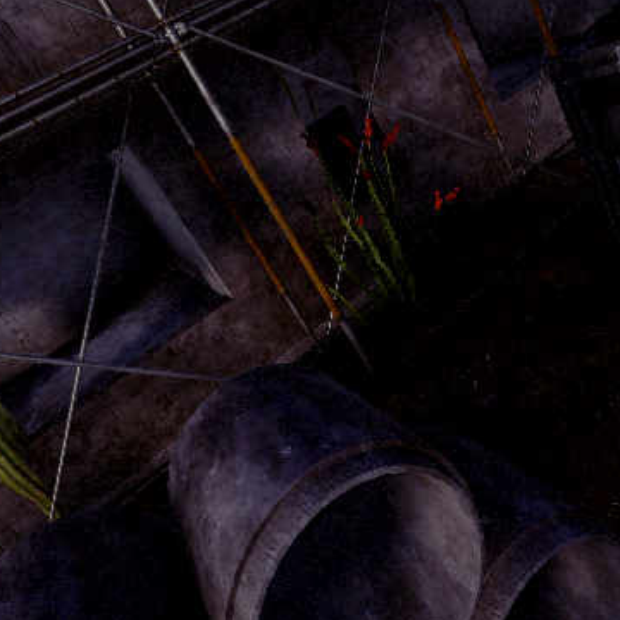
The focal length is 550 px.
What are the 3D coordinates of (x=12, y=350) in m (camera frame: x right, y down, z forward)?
(-6.88, 0.82, 13.40)

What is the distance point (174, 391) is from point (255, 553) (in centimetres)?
481

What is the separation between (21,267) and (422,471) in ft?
42.5

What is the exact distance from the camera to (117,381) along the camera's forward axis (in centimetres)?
656

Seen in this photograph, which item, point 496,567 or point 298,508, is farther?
point 496,567

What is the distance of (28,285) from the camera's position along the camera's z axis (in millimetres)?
13216

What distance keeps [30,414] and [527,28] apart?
52.5 feet

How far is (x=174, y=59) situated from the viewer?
238 inches

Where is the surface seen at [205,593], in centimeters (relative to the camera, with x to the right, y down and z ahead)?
(-43, 117, 256)

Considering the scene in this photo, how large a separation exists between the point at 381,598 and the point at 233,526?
114cm

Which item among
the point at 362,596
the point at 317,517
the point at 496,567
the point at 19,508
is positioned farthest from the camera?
the point at 19,508

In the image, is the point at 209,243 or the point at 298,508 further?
the point at 209,243

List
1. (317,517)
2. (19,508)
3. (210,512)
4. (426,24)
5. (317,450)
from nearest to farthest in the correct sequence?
(317,450) < (210,512) < (317,517) < (19,508) < (426,24)

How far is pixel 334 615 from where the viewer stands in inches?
123

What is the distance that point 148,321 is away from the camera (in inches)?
463

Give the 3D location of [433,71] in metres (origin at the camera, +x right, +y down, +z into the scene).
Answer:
(1.77, -3.45, 7.44)

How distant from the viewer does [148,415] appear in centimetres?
680

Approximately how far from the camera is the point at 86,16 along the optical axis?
18.4ft

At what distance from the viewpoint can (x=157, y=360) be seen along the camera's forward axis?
6.70 meters

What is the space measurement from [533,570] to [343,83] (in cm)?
914

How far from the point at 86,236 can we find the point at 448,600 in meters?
12.7

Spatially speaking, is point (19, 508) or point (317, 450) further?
point (19, 508)

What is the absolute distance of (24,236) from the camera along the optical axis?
13.0 m
